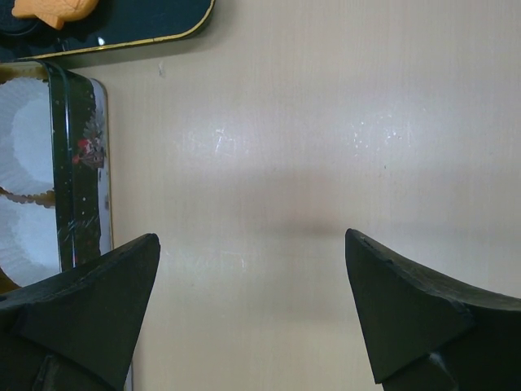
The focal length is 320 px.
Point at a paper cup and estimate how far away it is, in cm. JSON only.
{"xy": [26, 132], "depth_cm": 26.0}
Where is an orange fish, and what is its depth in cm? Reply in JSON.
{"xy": [54, 12], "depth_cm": 23.2}
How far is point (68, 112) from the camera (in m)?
0.21
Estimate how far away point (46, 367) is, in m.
0.07
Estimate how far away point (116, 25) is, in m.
0.24
